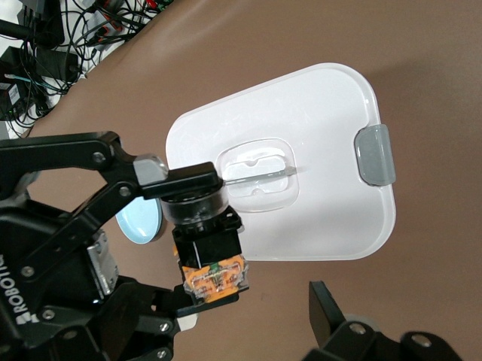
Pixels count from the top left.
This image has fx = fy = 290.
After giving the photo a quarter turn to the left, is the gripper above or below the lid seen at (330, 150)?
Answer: below
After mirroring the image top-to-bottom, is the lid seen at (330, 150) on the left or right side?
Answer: right
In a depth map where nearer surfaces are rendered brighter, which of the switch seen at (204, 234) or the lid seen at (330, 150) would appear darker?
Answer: the lid
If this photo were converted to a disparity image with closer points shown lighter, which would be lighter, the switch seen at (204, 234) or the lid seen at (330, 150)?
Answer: the switch
